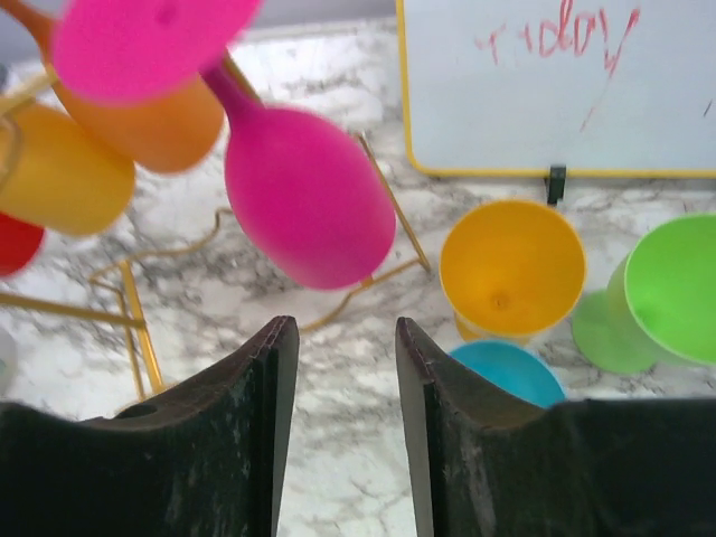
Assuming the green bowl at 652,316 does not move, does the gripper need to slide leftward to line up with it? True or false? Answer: false
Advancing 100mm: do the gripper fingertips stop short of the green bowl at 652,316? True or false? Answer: false
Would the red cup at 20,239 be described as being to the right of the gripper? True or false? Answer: false
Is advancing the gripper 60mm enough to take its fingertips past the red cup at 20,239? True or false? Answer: false
